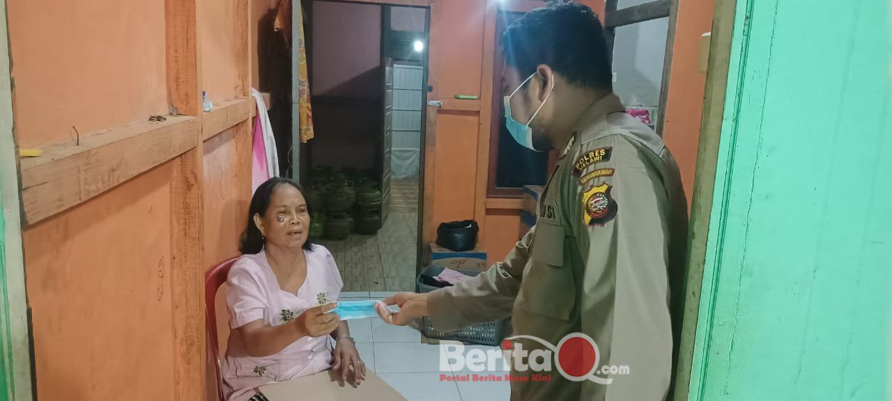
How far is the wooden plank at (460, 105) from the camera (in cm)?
426.6
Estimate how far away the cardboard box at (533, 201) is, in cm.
431.2
